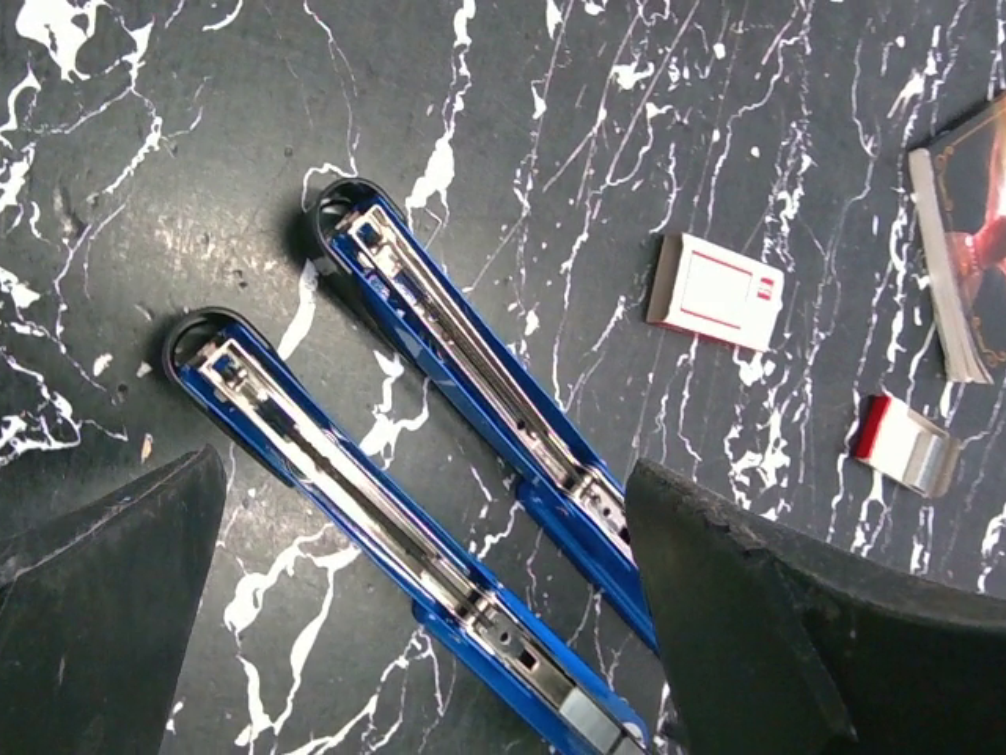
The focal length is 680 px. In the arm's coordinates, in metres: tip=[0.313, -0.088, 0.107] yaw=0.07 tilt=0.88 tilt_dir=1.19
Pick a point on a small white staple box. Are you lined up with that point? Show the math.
Small white staple box: pixel (717, 291)
Where the gripper would land if it went straight down: (320, 420)
Gap right in the picture: about 0.185 m
Gap up in the picture: about 0.042 m
Picture right, in the arm's axes = (cos(yaw), sin(yaw)) = (cos(0.07), sin(0.07)) = (0.998, 0.070)
Picture up, in the arm's axes = (-sin(yaw), cos(yaw)) = (-0.070, 0.998)
Move = gap right * picture right + gap up * picture up = 0.185 * (0.998, 0.070) + 0.042 * (-0.070, 0.998) = (0.182, 0.055) m
New position = tip + move = (0.313, -0.088) + (0.182, 0.055) = (0.495, -0.033) m
Distance to move = sqrt(0.182^2 + 0.055^2) = 0.190 m
Lined up (within 0.02 m)? 0.190 >= 0.02, so no
